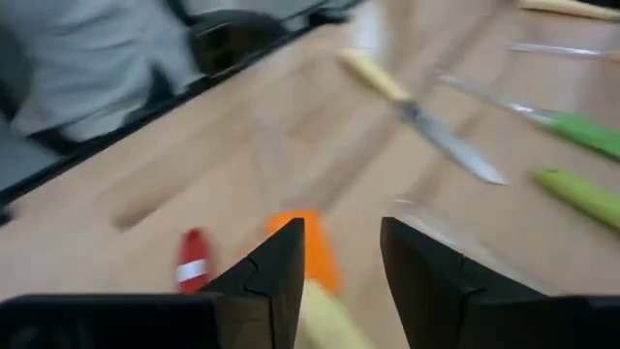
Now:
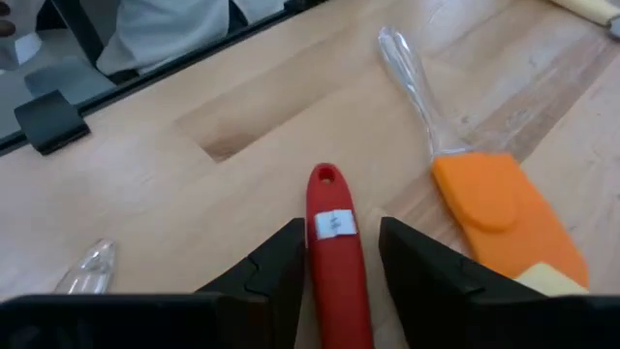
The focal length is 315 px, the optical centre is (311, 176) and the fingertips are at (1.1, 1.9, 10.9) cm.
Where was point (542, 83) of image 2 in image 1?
[350, 153]
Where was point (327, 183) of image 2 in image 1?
[193, 244]
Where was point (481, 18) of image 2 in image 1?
[326, 100]
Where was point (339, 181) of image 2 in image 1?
[201, 242]
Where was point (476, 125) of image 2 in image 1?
[305, 187]
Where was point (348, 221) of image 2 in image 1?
[202, 267]
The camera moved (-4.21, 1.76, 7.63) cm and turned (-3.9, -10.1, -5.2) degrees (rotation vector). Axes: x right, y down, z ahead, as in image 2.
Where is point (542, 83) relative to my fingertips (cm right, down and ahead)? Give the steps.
Same point in image 1: (350, 153)
Lens distortion: small
With the camera's turn undone = (350, 153) rotated by (3.9, 10.1, 5.2) degrees = (412, 136)
Disparity in x = 412 - 542 = -130 px
Pixels from centre = 412 - 311 = 101 px
Depth = (focal length × move right - pixels from centre × move ahead) / disparity = (315 × (-4.21) - 101 × 7.63) / (-130) = (-1326.15 - 770.63) / (-130) = -2096.78 / (-130) = 16.1 cm
Right of the camera = (x - centre x) × depth / focal length = (542 - 311) × 16.1 / 315 = 11.8 cm
Down from the camera = (y - centre y) × depth / focal length = (83 - 176) × 16.1 / 315 = -4.8 cm
Offset = (right, down, depth) - fingertips = (11.8, -4.8, 16.1) - (1.1, 1.9, 10.9) = (10.7, -6.7, 5.2) cm
Between the fingers? no
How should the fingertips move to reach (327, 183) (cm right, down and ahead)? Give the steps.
Same point in image 1: (193, 244)
Lens distortion: small
With the camera's turn undone = (193, 244) rotated by (3.9, 10.1, 5.2) degrees = (250, 211)
Disparity in x = 250 - 327 = -77 px
Pixels from centre = 250 - 311 = -61 px
Depth = (focal length × move right - pixels from centre × move ahead) / disparity = (315 × (-4.21) - (-61) × 7.63) / (-77) = (-1326.15 - (-465.43)) / (-77) = -860.72 / (-77) = 11.2 cm
Right of the camera = (x - centre x) × depth / focal length = (327 - 311) × 11.2 / 315 = 0.6 cm
Down from the camera = (y - centre y) × depth / focal length = (183 - 176) × 11.2 / 315 = 0.2 cm
Offset = (right, down, depth) - fingertips = (0.6, 0.2, 11.2) - (1.1, 1.9, 10.9) = (-0.5, -1.7, 0.3) cm
Between the fingers? maybe
